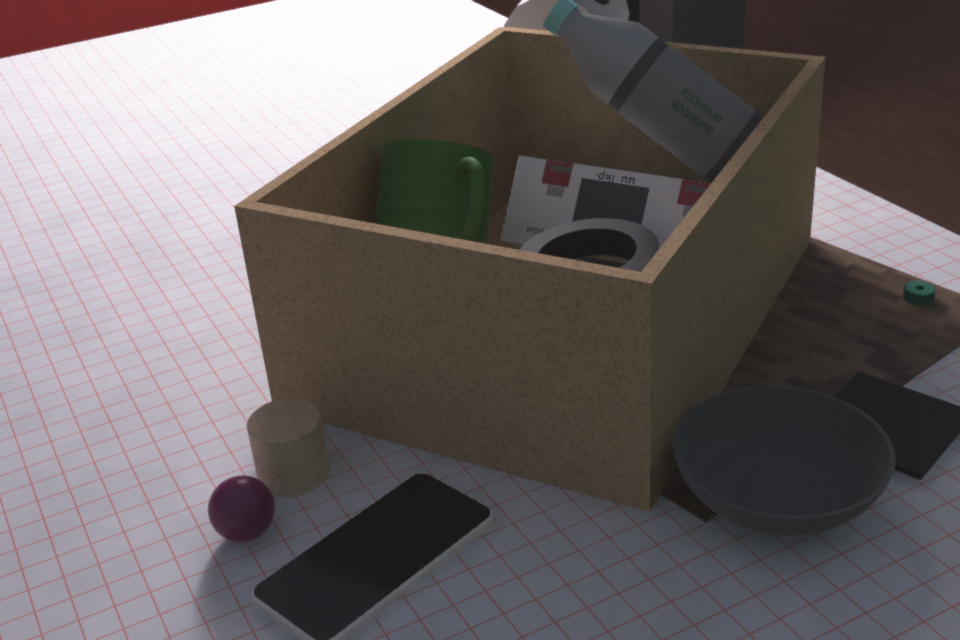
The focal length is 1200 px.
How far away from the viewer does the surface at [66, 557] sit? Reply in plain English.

From where the picture was taken, the surface at [66, 557] is about 77.9cm away.

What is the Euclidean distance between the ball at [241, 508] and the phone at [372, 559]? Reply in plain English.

The vector from the ball at [241, 508] to the phone at [372, 559] has a length of 8.9cm.

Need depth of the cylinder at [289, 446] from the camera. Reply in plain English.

Looking through the camera, the cylinder at [289, 446] is about 79.4cm away.

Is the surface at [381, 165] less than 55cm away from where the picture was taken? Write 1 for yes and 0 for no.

0

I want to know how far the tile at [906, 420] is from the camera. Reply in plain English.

As far as I can tell, the tile at [906, 420] is 83.0cm from the camera.

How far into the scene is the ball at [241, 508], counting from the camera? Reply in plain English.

Along the camera's viewing axis, the ball at [241, 508] is 75.5cm out.

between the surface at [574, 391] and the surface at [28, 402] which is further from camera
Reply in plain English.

In this photo, of the surface at [574, 391] and the surface at [28, 402], the more distant one is the surface at [28, 402].

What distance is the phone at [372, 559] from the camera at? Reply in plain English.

The camera sees the phone at [372, 559] at a depth of 74.5cm.

